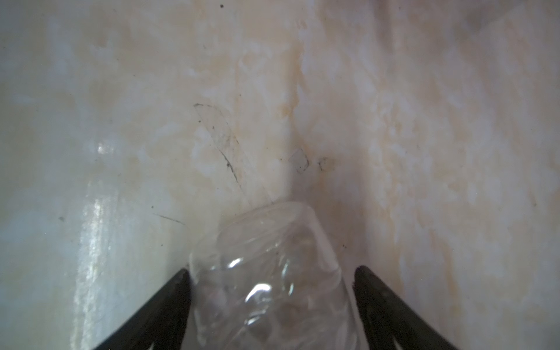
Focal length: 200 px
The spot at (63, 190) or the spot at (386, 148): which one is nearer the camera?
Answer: The closer one is the spot at (63, 190).
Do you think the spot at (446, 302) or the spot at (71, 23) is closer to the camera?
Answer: The nearer one is the spot at (71, 23).
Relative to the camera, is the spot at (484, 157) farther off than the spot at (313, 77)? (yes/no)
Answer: Yes.
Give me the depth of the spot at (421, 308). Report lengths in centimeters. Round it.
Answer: It's 13 cm away.
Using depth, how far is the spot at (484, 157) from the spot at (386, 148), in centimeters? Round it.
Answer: Close to 11 cm.
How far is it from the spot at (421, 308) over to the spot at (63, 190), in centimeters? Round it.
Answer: Somewhere around 22 cm.
